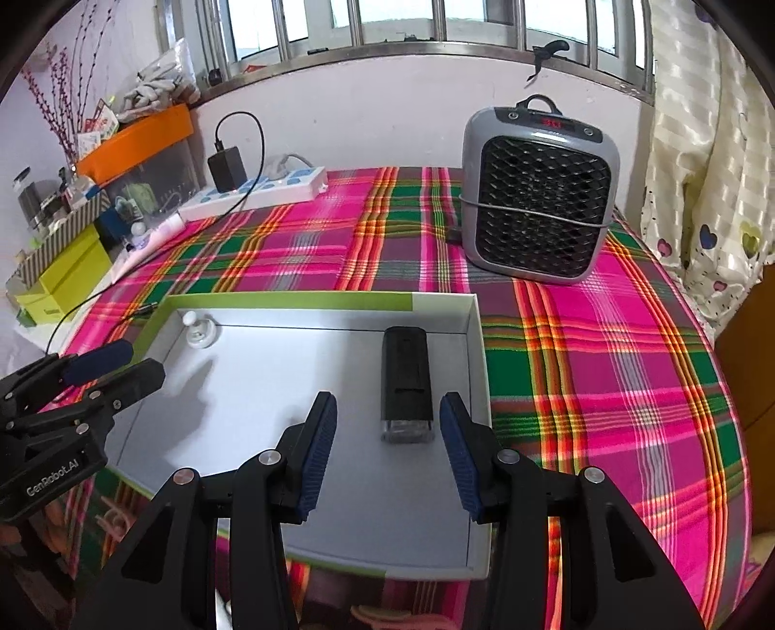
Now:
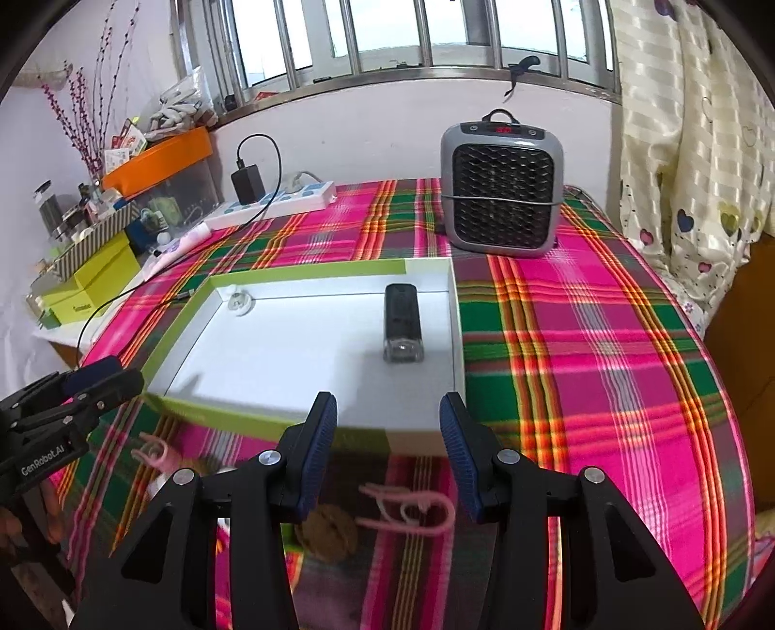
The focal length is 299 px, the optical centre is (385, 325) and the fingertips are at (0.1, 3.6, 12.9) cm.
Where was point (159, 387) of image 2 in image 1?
[114, 445]
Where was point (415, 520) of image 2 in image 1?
out of view
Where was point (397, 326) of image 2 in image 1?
[401, 399]
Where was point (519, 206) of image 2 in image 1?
[562, 225]
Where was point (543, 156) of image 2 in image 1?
[600, 165]
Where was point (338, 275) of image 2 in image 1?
[326, 306]
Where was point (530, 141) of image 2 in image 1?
[585, 143]
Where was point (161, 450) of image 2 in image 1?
[124, 523]
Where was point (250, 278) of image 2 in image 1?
[217, 301]
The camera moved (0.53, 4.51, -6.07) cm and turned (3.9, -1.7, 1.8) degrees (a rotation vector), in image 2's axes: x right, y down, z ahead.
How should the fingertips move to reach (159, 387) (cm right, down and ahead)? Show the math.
Match in image 1: (114, 445)
Lens distortion: too large to triangulate
Estimated depth ≈ 19.5 cm
Right of the camera ≈ -19.2 cm
Down from the camera ≈ 5.3 cm
From the fingertips = (right, down, depth) - fingertips = (-19.2, 5.3, 19.5) - (0.1, 3.6, 12.9) = (-19.3, 1.7, 6.6) cm
Between the fingers? no
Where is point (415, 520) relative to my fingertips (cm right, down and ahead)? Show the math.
Match in image 1: out of view, so can't triangulate
Estimated depth ≈ 11.9 cm
Right of the camera ≈ 1.4 cm
Down from the camera ≈ 9.2 cm
From the fingertips = (right, down, depth) - fingertips = (1.4, 9.2, 11.9) - (0.1, 3.6, 12.9) = (1.3, 5.6, -1.0) cm
Between the fingers? no
